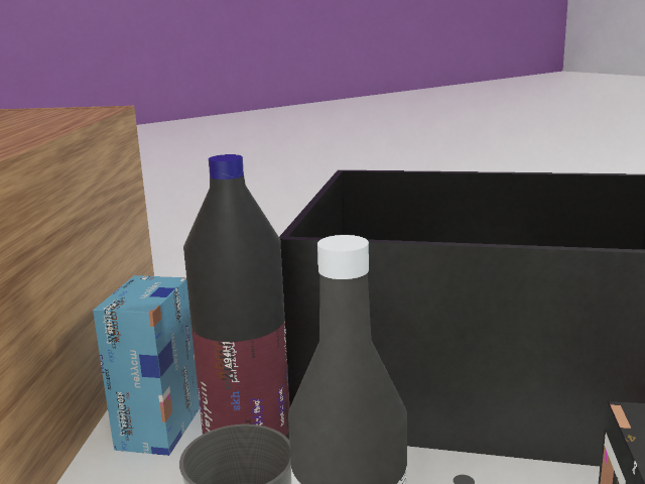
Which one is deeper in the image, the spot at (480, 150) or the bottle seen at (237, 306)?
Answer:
spot at (480, 150)
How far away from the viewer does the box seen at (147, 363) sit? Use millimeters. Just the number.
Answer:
691
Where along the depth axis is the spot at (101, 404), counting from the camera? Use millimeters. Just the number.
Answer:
794
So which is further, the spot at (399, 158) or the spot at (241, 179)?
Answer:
spot at (399, 158)
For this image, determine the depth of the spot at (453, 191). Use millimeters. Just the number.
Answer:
929
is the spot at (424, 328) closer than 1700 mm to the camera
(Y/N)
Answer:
Y
